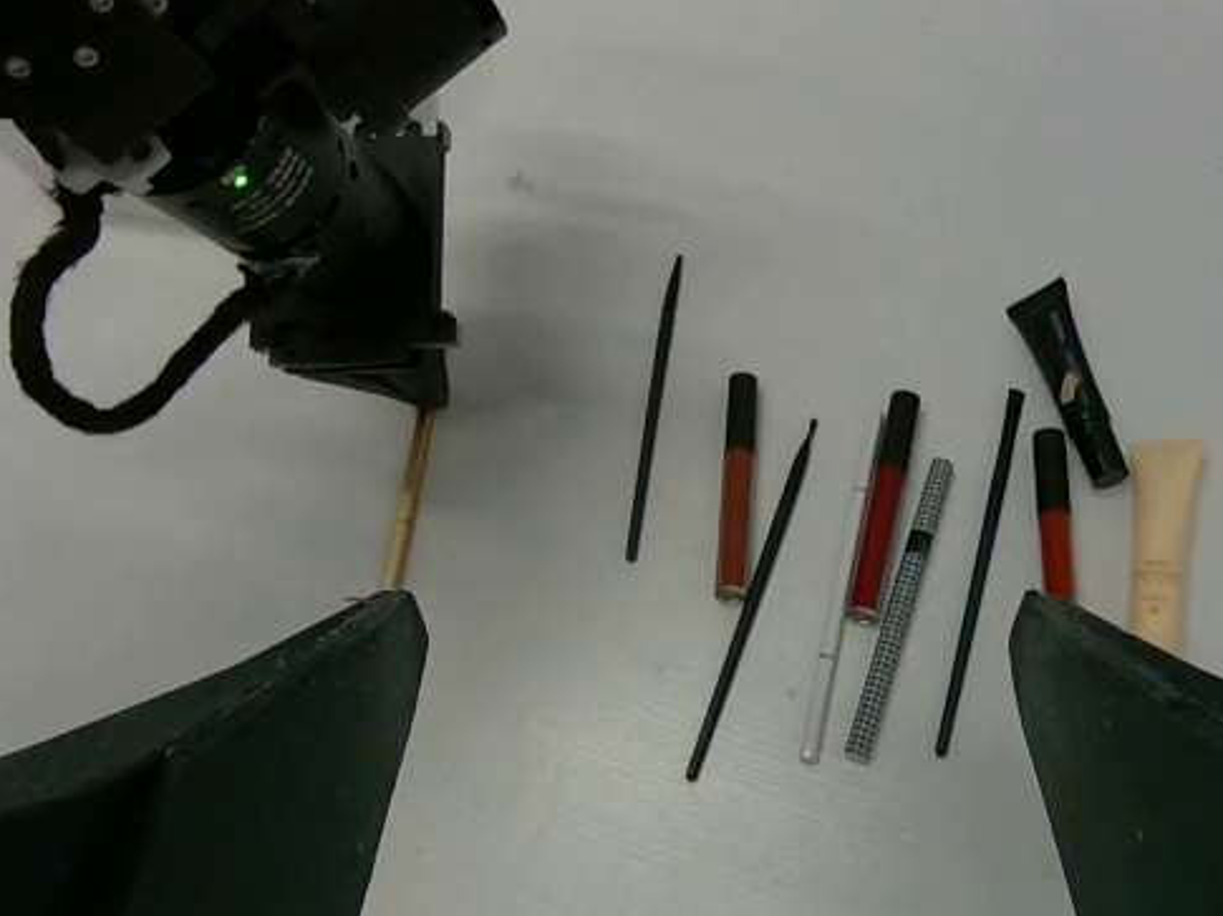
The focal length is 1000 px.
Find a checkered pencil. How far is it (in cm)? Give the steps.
Position in the image: (901, 619)
Edge pixels: (856, 759), (942, 460)
Size in pixels = √((942 - 856)² + (759 - 460)²) = 311 px
Physical size ≈ 12.7 cm
Depth = focal length · physical size / size in pixels = 1000 · 12.7 / 311 = 40.8 cm
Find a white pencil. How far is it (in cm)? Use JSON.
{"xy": [838, 611], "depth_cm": 39.2}
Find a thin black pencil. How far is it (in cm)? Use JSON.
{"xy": [651, 410], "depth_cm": 44.4}
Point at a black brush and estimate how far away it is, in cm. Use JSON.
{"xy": [755, 601], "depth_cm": 39.8}
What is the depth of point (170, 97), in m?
0.239
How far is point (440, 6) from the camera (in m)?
0.278
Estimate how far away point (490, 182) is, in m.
0.521
